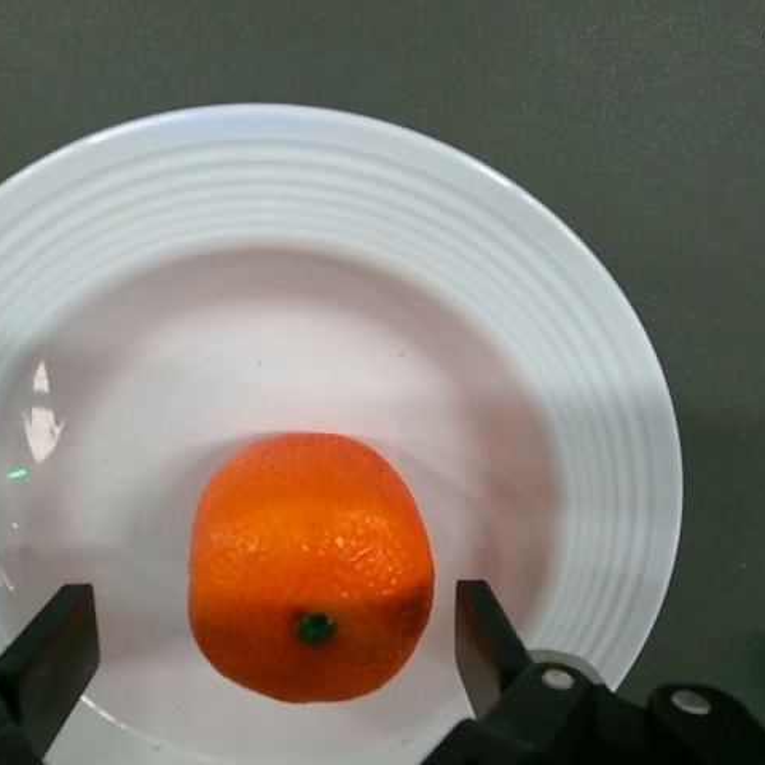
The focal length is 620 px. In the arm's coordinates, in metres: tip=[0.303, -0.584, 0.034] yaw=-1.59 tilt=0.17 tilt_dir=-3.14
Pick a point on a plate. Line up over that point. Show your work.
Plate: pixel (265, 177)
Spot straight below the gripper: (278, 622)
Offset right in the image: about 0.000 m
Offset up in the image: about 0.113 m
Image right, in the arm's axes = (cos(yaw), sin(yaw)) = (cos(-1.59), sin(-1.59)) = (-0.019, -1.000)
Image up, in the arm's axes = (-sin(yaw), cos(yaw)) = (1.000, -0.019)
Move = offset right * image right + offset up * image up = 0.000 * (-0.019, -1.000) + 0.113 * (1.000, -0.019) = (0.113, -0.002) m
Target = tip + move = (0.303, -0.584) + (0.113, -0.002) = (0.416, -0.586) m
Distance to move = sqrt(0.113^2 + (-0.002)^2) = 0.113 m
Already lined up (within 0.02 m)? 0.113 >= 0.02, so no
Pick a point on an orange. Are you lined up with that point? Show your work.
Orange: pixel (311, 587)
Spot straight below the gripper: (278, 622)
Offset right in the image: about 0.009 m
Offset up in the image: about 0.026 m
Image right, in the arm's axes = (cos(yaw), sin(yaw)) = (cos(-1.59), sin(-1.59)) = (-0.019, -1.000)
Image up, in the arm's axes = (-sin(yaw), cos(yaw)) = (1.000, -0.019)
Move = offset right * image right + offset up * image up = 0.009 * (-0.019, -1.000) + 0.026 * (1.000, -0.019) = (0.026, -0.009) m
Target = tip + move = (0.303, -0.584) + (0.026, -0.009) = (0.329, -0.593) m
Distance to move = sqrt(0.026^2 + (-0.009)^2) = 0.028 m
Lined up (within 0.02 m)? 0.028 >= 0.02, so no
